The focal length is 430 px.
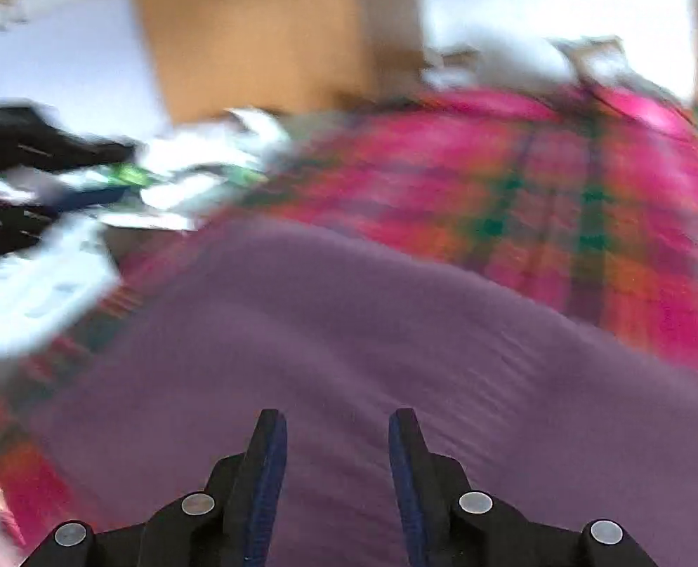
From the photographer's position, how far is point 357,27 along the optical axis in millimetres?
962

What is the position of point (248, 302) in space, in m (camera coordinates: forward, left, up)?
(0.229, 0.054, -0.010)

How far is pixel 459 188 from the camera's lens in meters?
0.37

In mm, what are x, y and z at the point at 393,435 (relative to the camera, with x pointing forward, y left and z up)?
(106, -11, -39)

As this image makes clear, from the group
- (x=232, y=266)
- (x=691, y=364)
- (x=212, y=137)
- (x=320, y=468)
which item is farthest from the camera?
(x=212, y=137)

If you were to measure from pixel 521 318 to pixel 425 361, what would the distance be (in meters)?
0.05

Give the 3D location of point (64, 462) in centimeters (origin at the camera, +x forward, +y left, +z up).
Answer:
(18.1, 15.2, -9.4)

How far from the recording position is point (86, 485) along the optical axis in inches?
6.65

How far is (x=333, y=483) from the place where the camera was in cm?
14.4

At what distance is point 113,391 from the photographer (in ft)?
0.66

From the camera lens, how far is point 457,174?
0.39 m

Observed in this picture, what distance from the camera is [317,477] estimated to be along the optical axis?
0.15 metres

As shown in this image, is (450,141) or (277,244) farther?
(450,141)

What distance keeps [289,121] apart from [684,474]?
118.3cm

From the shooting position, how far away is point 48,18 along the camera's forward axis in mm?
910

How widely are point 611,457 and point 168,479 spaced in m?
0.18

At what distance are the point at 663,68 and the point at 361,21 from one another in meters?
1.01

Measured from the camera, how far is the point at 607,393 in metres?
0.16

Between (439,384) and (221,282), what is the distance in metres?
0.14

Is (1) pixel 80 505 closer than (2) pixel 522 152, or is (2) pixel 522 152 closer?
(1) pixel 80 505

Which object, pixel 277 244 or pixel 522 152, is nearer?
pixel 277 244

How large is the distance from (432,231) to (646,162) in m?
0.28

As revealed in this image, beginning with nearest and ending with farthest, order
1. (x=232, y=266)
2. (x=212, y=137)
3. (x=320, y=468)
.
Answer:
(x=320, y=468), (x=232, y=266), (x=212, y=137)
